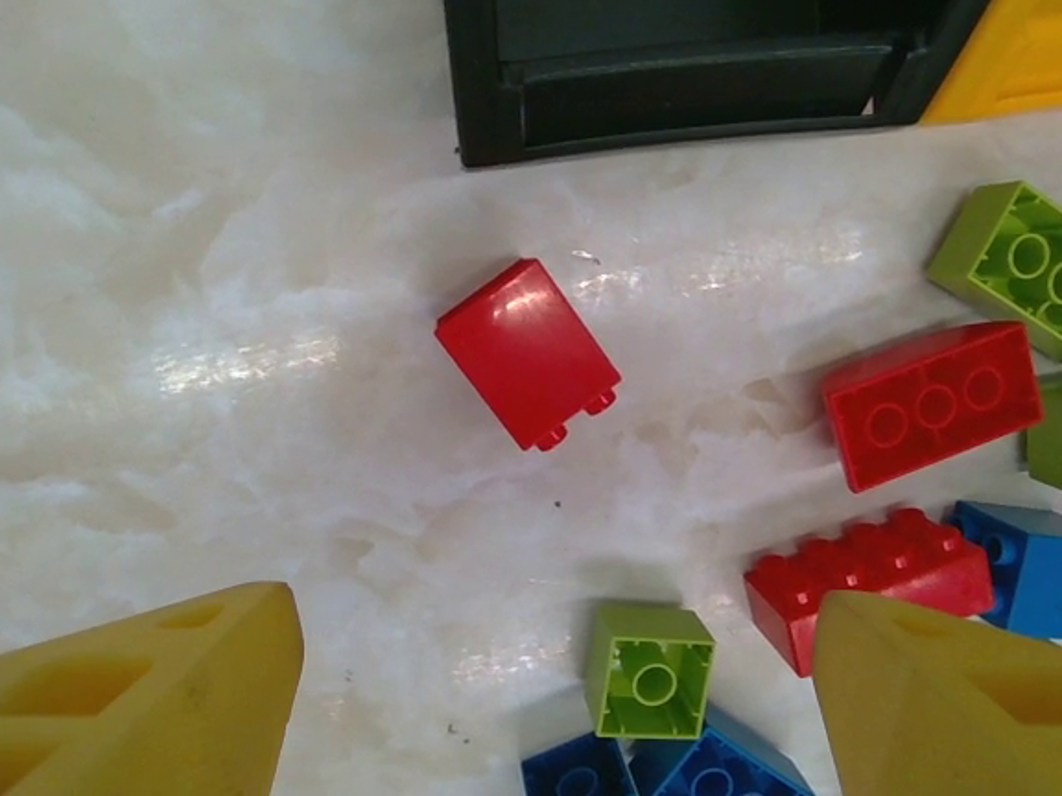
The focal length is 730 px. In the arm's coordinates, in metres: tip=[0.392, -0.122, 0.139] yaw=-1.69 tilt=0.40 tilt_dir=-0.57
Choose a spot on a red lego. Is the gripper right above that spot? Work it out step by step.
Red lego: pixel (517, 336)
Spot straight below the gripper: (482, 434)
Gap right in the picture ≈ 0.006 m
Gap up in the picture ≈ 0.031 m
Picture right, in the arm's axes = (cos(yaw), sin(yaw)) = (cos(-1.69), sin(-1.69)) = (-0.119, -0.993)
Picture up, in the arm's axes = (-sin(yaw), cos(yaw)) = (0.993, -0.119)
Move = gap right * picture right + gap up * picture up = 0.006 * (-0.119, -0.993) + 0.031 * (0.993, -0.119) = (0.030, -0.010) m
Target = tip + move = (0.392, -0.122) + (0.030, -0.010) = (0.422, -0.132) m
Length of the move = sqrt(0.030^2 + (-0.010)^2) = 0.032 m
Lined up (within 0.02 m)? 0.032 >= 0.02, so no
